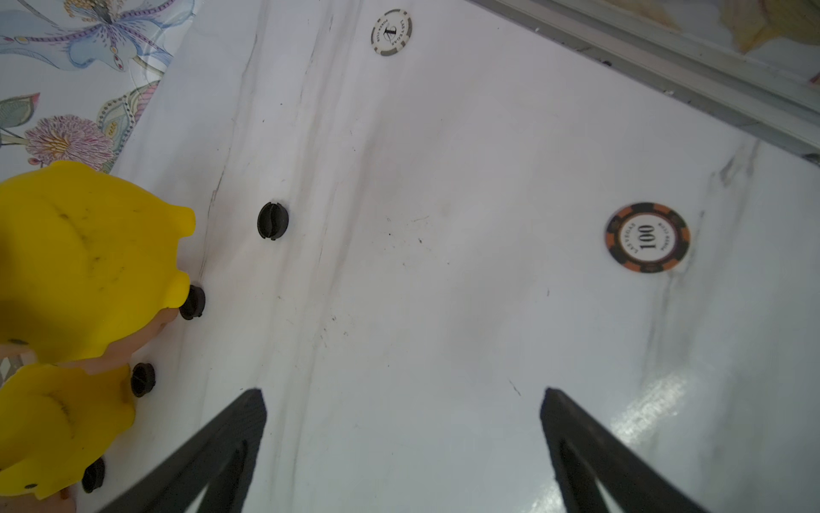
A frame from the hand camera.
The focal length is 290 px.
How far ahead of the fingertips, in the direction they point, is the round chip located at (391, 33)?
1. 15.5 inches 2. 10.1 inches
2
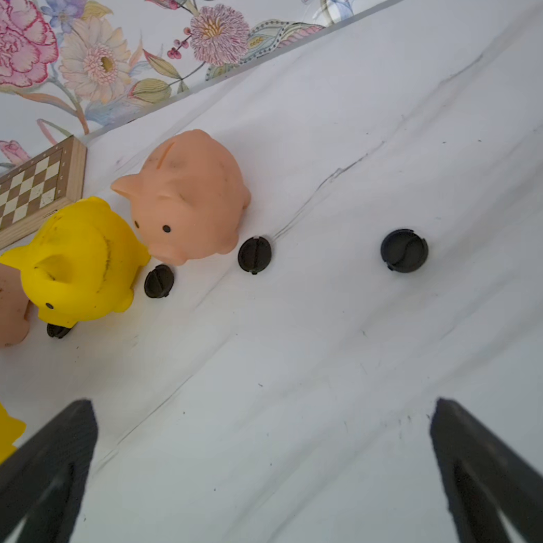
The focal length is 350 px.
How far ahead of the fingertips, in the direction they point, is the yellow piggy bank located at (83, 258)?
1. 8.2 inches 2. 5.8 inches
1
